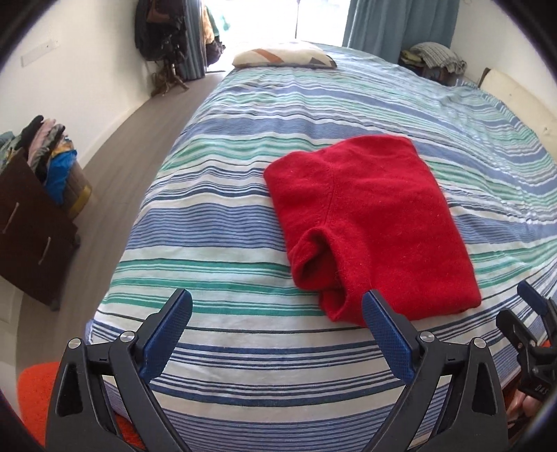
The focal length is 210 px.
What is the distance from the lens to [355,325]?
0.498 ft

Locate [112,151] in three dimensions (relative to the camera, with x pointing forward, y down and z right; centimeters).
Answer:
(104.3, -51.9, -106.6)

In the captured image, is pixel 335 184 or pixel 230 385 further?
pixel 335 184

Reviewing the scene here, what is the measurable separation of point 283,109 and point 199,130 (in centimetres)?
16.2

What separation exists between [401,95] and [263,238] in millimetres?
723

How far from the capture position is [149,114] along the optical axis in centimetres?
130.5

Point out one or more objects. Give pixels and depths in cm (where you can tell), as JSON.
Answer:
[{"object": "folded red garment", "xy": [368, 222], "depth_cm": 17.6}, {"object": "striped bed", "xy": [243, 194], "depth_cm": 23.3}, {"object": "orange rug", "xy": [31, 392]}, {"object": "pillow", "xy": [282, 55], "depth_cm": 57.9}]

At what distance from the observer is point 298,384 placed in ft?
0.415

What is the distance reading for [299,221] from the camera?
0.191m

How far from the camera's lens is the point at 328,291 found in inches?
6.17

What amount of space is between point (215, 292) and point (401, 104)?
65.4 centimetres

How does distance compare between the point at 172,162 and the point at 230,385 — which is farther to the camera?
the point at 172,162

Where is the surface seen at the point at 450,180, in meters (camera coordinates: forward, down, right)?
(0.267, -0.083, 0.299)

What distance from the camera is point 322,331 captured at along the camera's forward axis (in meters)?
0.150

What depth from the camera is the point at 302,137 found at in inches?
11.93

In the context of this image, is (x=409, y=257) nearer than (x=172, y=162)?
Yes

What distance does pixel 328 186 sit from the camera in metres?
0.205

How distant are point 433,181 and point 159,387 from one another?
0.354m
